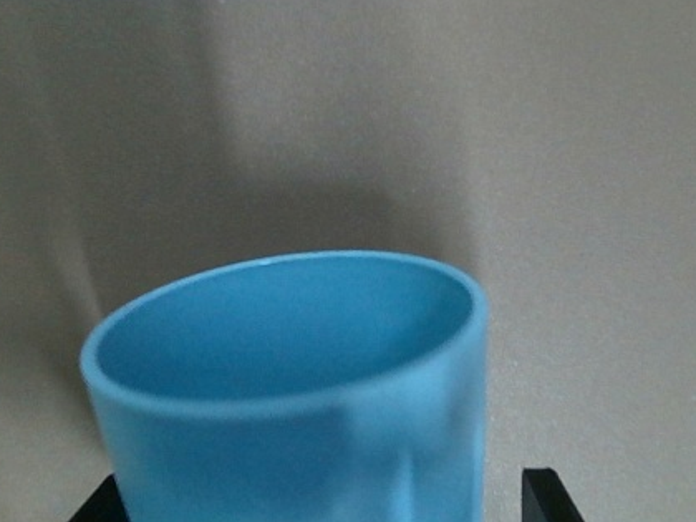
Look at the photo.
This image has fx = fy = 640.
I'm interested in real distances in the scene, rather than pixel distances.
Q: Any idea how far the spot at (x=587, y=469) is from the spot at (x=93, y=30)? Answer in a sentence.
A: The straight-line distance between the spot at (x=587, y=469) and the spot at (x=93, y=30) is 182mm.
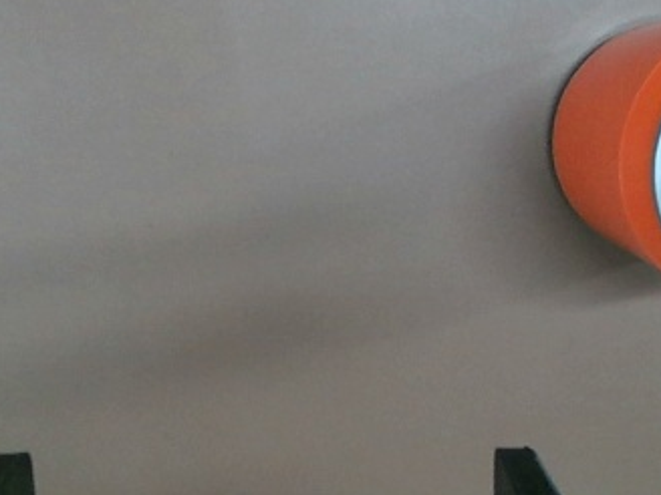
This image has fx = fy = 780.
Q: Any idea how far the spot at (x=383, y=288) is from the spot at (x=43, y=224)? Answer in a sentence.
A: The straight-line distance between the spot at (x=383, y=288) and the spot at (x=43, y=224) is 296mm.
